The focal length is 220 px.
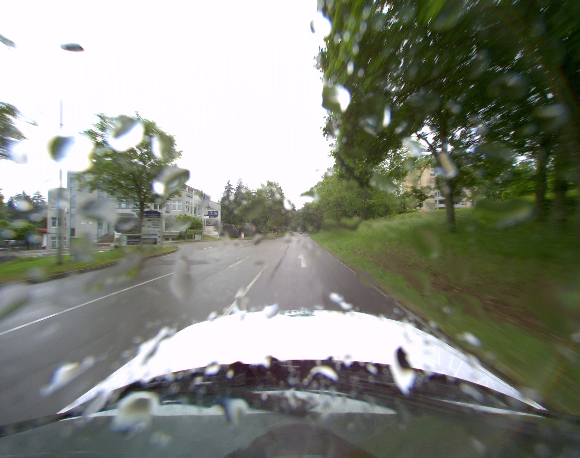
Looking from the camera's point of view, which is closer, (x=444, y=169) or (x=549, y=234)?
(x=549, y=234)

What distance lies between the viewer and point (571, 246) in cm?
524

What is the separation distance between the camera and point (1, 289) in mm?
5819

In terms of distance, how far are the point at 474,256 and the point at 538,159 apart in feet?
173

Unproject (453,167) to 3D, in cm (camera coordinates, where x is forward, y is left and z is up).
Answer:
(1210, -890, 331)

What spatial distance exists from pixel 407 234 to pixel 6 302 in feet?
51.6

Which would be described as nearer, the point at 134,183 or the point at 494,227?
the point at 494,227

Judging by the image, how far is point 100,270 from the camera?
8.79 m

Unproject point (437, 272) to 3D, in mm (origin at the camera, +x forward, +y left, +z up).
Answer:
(7156, -4715, -1455)

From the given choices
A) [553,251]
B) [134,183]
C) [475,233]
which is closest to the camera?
[553,251]

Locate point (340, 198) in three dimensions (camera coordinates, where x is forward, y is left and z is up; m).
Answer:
(33.42, -7.19, 4.52)

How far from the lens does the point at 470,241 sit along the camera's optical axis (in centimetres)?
844

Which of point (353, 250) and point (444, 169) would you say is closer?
point (444, 169)

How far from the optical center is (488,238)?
7.93 m

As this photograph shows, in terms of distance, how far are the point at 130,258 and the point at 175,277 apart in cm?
585

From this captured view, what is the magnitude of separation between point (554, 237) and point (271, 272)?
810 centimetres

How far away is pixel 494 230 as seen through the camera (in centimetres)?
919

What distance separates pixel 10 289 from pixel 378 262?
42.8ft

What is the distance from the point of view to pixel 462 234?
9.93 metres

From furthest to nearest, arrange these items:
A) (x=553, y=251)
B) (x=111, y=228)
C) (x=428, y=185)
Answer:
(x=111, y=228), (x=428, y=185), (x=553, y=251)

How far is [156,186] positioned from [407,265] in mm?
15012

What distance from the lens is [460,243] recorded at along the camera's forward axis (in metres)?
8.26

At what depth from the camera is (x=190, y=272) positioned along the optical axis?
311 inches
